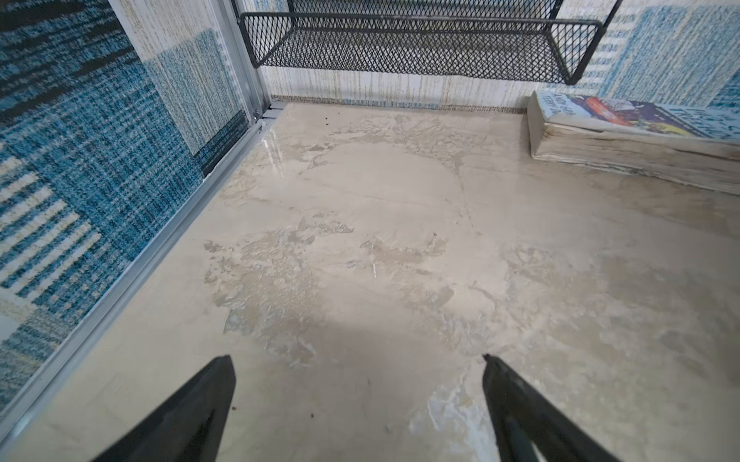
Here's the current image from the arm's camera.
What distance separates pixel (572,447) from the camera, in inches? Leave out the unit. 2.4
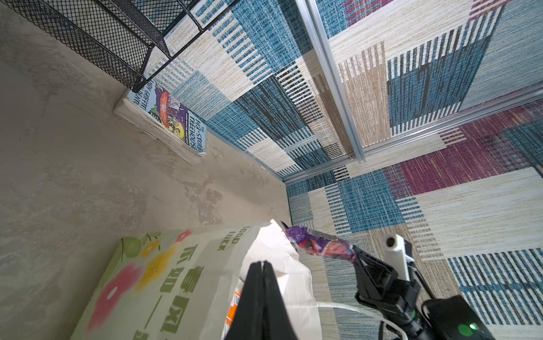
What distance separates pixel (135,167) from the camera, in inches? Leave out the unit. 14.5
